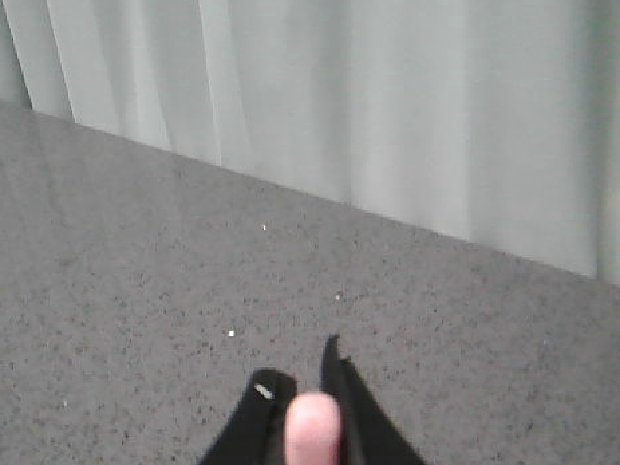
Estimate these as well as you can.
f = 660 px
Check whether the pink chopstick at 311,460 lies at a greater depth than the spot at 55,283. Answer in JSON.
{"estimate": false}
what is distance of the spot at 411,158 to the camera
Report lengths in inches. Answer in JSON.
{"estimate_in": 25.1}
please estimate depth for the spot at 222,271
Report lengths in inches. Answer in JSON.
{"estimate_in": 23.9}
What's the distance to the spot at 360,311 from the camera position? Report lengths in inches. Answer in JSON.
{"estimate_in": 21.5}
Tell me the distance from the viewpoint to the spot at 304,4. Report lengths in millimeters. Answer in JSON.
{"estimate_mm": 620}
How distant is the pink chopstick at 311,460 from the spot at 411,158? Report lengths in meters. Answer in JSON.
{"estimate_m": 0.566}
